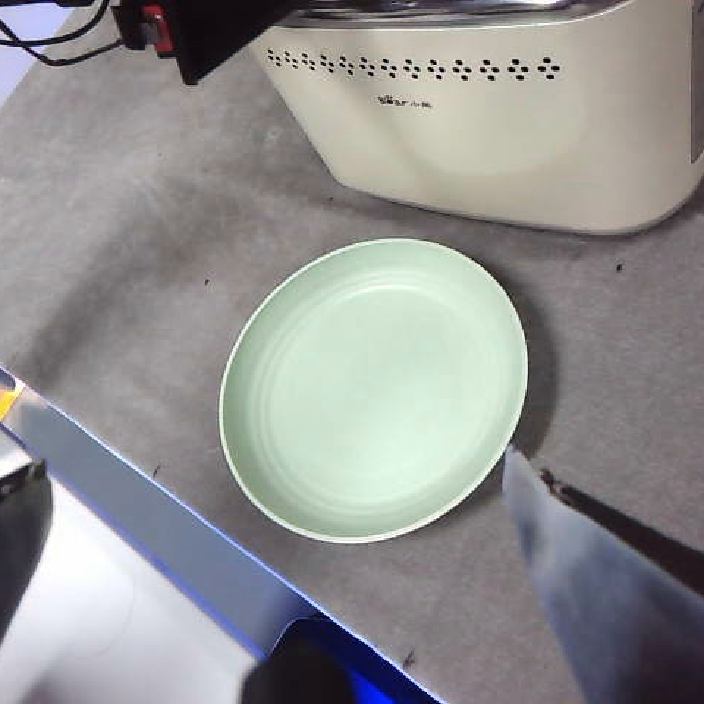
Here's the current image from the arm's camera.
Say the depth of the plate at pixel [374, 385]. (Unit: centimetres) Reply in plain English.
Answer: The plate at pixel [374, 385] has a depth from the camera of 42 cm.
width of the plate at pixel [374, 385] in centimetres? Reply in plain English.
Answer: The plate at pixel [374, 385] is roughly 20 cm across.
